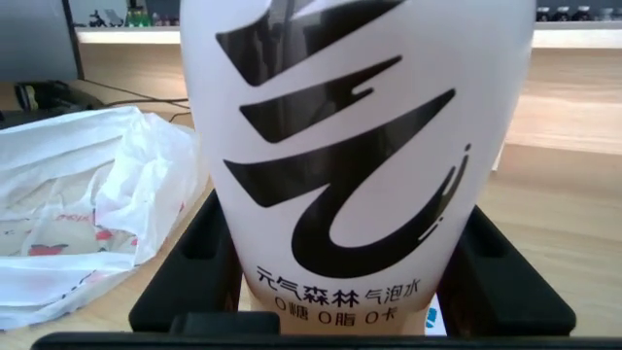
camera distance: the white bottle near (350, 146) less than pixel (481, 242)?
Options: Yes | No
Yes

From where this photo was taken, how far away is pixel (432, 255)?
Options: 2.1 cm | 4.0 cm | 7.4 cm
7.4 cm

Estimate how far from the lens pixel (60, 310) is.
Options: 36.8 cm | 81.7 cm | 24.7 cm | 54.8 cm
24.7 cm

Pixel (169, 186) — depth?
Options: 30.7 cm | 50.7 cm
30.7 cm

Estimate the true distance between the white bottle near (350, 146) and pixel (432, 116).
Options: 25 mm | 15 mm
15 mm

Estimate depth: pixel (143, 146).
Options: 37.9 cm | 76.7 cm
37.9 cm

